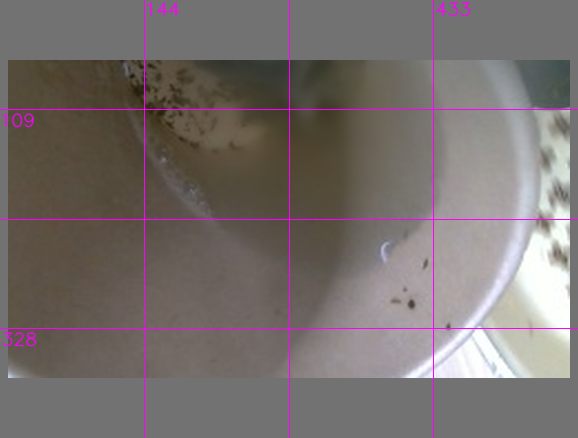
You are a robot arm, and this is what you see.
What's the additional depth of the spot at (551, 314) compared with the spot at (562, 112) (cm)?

2.1 cm.

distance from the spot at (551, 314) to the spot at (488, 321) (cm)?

2.4 cm.

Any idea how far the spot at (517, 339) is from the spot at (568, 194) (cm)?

4.9 cm.

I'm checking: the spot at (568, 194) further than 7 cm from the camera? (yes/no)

Yes.

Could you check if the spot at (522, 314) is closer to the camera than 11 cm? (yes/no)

No.

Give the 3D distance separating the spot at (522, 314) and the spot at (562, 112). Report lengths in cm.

6.6 cm.

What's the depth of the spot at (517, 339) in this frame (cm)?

15.5 cm.

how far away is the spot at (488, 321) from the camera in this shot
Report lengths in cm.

15.4 cm.

